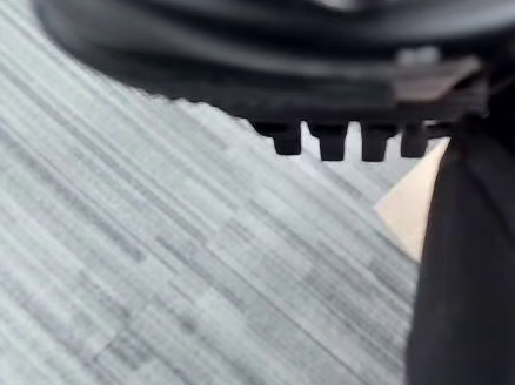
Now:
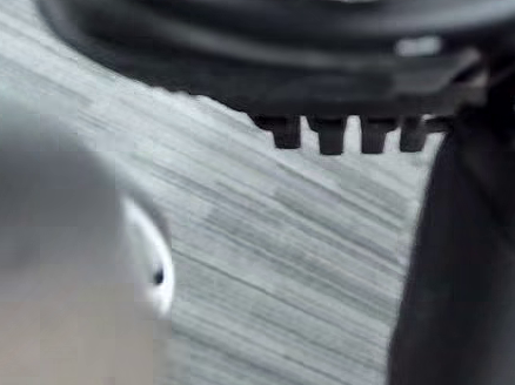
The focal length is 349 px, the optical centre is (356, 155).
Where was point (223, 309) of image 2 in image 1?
[307, 375]
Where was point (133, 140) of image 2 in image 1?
[255, 191]
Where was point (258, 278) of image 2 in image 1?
[343, 350]
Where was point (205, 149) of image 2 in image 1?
[313, 208]
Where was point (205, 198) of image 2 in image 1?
[306, 257]
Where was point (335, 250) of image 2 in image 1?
hidden
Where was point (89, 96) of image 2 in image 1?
[228, 146]
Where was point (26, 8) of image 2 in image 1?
hidden
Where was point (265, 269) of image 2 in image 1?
[350, 341]
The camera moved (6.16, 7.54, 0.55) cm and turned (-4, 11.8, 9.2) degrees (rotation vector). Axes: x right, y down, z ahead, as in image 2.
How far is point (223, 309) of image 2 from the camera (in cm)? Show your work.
Same point in image 1: (307, 375)
Lens distortion: small
Without the rotation = (307, 375) rotated by (4, -11.8, -9.2) degrees = (269, 361)
Parallax in y = 361 − 309 = 52 px
Pixels from centre = 361 − 155 = 206 px
Depth = (focal length × move down − pixels from centre × move ahead) / parallax = (349 × 7.54 − 206 × 0.55) / 52 = (2631.46 − 113.3) / 52 = 2518.16 / 52 = 48.4 cm
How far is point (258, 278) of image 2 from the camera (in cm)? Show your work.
Same point in image 1: (343, 350)
Lens distortion: small
Without the rotation = (343, 350) rotated by (4, -11.8, -9.2) degrees = (301, 328)
Parallax in y = 328 − 278 = 50 px
Pixels from centre = 328 − 155 = 173 px
Depth = (focal length × move down − pixels from centre × move ahead) / parallax = (349 × 7.54 − 173 × 0.55) / 50 = (2631.46 − 95.15) / 50 = 2536.31 / 50 = 50.7 cm
